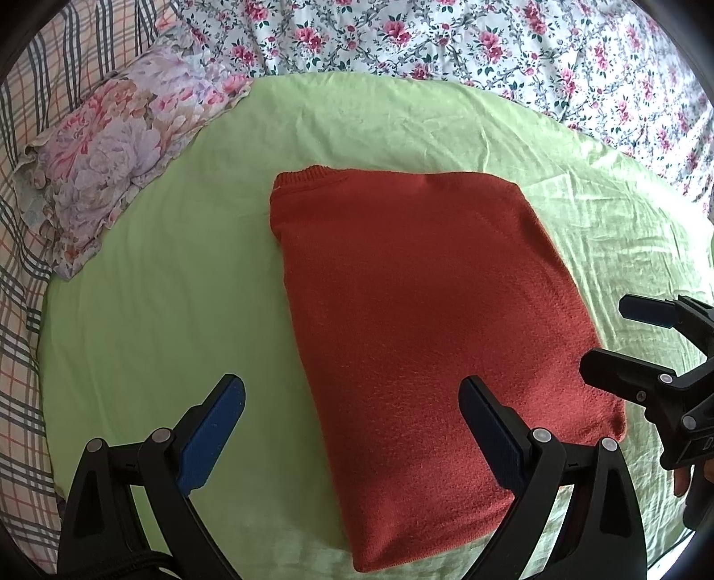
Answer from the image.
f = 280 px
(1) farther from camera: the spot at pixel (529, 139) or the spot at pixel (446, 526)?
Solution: The spot at pixel (529, 139) is more distant.
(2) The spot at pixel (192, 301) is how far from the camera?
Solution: Depth: 22.0 cm.
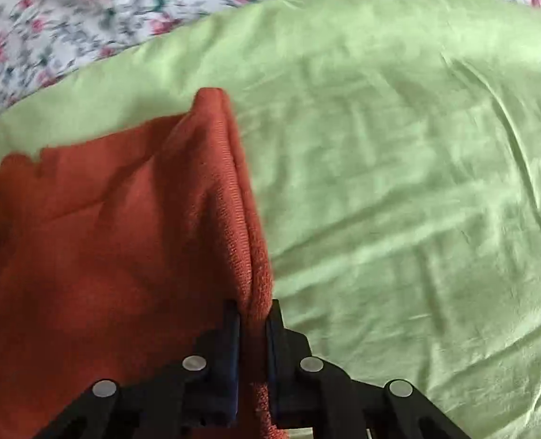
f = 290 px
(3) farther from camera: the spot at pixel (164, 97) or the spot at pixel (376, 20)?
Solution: The spot at pixel (164, 97) is more distant.
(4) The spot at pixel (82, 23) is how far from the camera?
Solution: Depth: 17.8 cm.
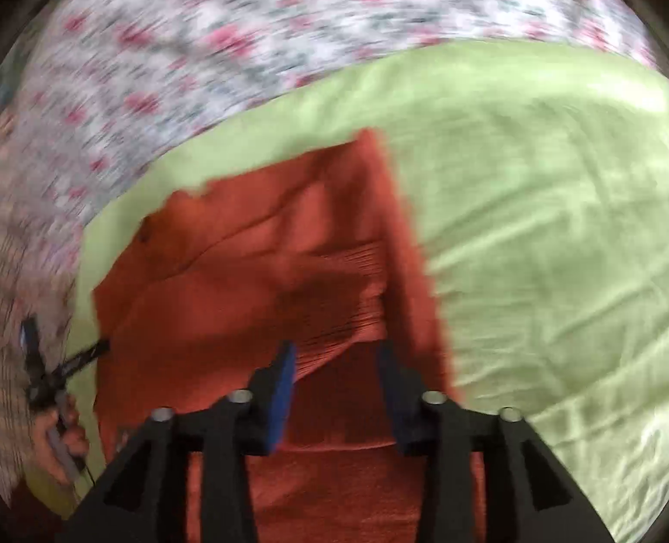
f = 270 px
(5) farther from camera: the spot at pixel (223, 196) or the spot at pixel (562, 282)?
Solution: The spot at pixel (223, 196) is more distant.
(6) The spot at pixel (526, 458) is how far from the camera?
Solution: Depth: 4.7 cm.
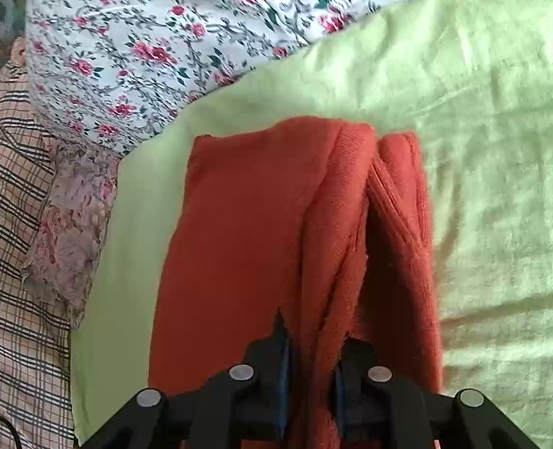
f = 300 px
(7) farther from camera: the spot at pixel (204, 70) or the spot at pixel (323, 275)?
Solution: The spot at pixel (204, 70) is more distant.
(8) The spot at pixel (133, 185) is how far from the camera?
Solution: Depth: 48.4 cm.
